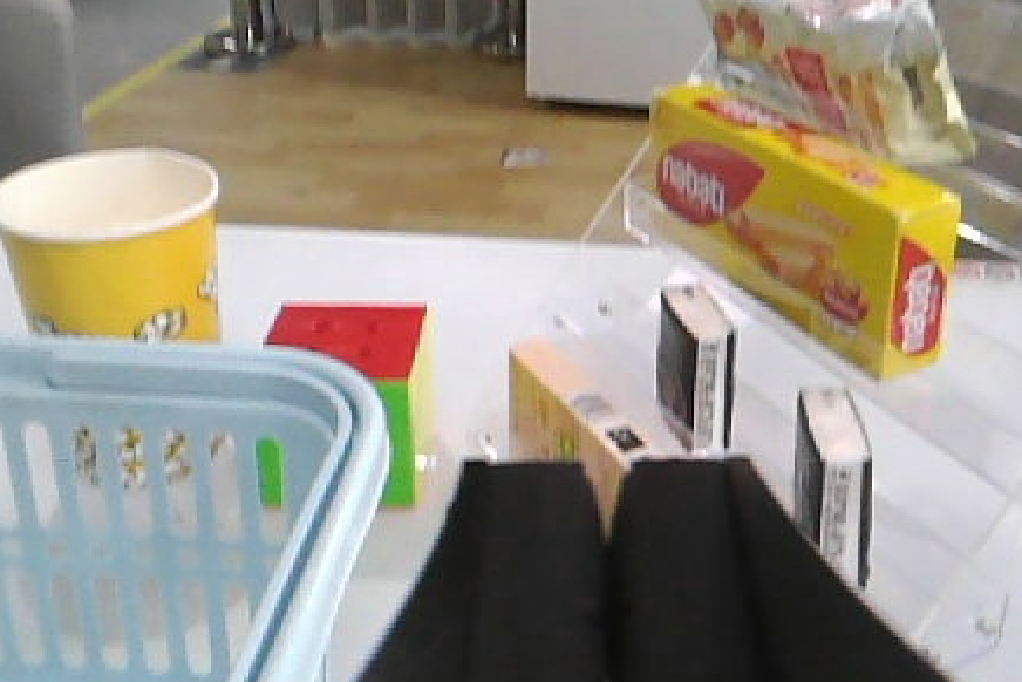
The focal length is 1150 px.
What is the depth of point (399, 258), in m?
0.958
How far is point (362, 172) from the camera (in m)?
3.101
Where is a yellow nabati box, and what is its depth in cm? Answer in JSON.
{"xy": [819, 226], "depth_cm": 54.1}
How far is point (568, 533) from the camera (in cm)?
10.0
